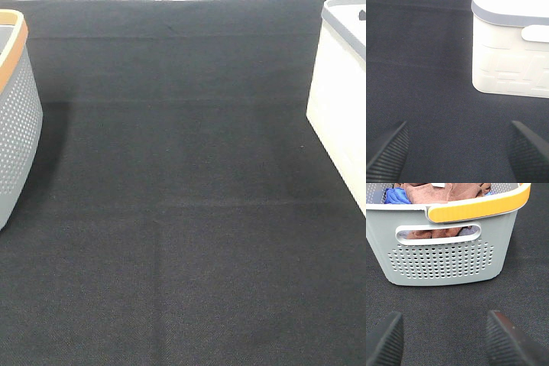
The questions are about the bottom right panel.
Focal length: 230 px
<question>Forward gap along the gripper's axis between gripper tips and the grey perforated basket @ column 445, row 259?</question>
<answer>25.2 cm</answer>
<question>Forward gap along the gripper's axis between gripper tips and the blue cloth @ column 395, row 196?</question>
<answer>42.2 cm</answer>
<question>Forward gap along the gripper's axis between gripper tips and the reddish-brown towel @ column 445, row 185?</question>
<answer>39.6 cm</answer>
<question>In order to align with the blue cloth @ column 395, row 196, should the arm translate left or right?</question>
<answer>left</answer>
